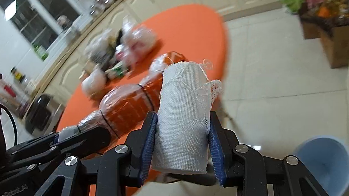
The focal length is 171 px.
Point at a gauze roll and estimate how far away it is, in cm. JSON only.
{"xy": [184, 114], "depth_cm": 11.0}
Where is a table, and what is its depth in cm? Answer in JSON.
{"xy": [196, 28], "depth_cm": 33.5}
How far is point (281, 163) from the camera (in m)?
0.067
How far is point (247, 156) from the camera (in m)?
0.071
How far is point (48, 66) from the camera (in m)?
1.551
